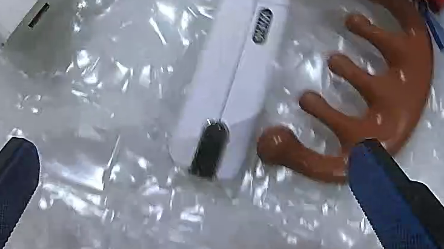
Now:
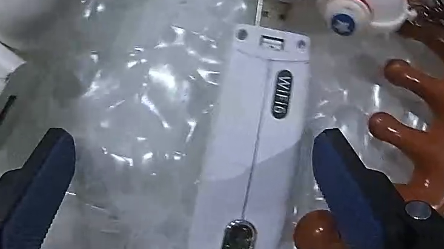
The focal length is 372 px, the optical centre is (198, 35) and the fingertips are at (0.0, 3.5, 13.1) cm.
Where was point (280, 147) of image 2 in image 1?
[256, 67]
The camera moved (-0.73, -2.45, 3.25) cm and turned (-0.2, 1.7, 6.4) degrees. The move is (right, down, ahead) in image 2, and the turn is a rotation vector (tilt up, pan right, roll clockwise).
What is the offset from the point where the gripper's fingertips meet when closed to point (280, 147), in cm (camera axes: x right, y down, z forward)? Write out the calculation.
Same point in image 1: (256, 67)
Lens distortion: small
Without the rotation = (256, 67) rotated by (0.2, -1.7, -6.4) degrees = (248, 60)
Disparity in y = 60 − 147 = -87 px
Pixels from centre = 60 − 35 = 25 px
Depth = (focal length × move down − pixels from centre × move ahead) ÷ disparity = (372 × (-2.45) − 25 × 3.25) ÷ (-87) = (-911.4 − 81.25) ÷ (-87) = -992.65 ÷ (-87) = 11.4 cm
Right of the camera ≈ 2.7 cm
Down from the camera ≈ 3.6 cm
From the fingertips = (right, down, depth) − fingertips = (2.7, 3.6, 11.4) − (0.0, 3.5, 13.1) = (2.7, 0.1, -1.7) cm
Between the fingers? maybe
